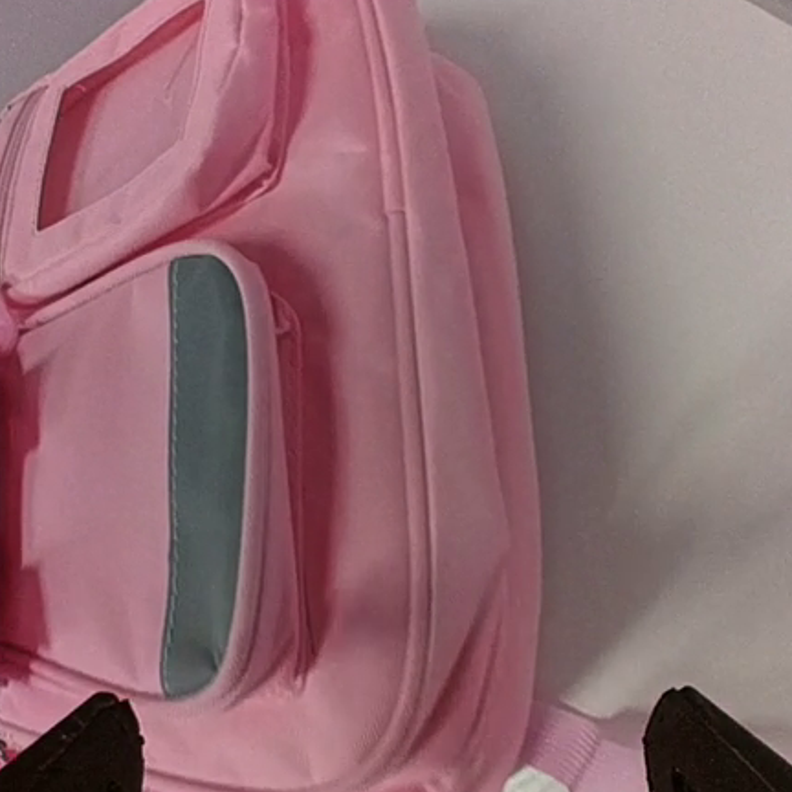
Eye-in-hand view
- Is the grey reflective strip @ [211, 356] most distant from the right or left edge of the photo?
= right
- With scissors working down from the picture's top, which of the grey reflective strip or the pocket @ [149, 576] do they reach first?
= the grey reflective strip
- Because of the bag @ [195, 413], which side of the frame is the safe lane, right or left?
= right
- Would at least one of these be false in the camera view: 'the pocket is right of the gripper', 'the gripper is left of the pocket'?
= yes
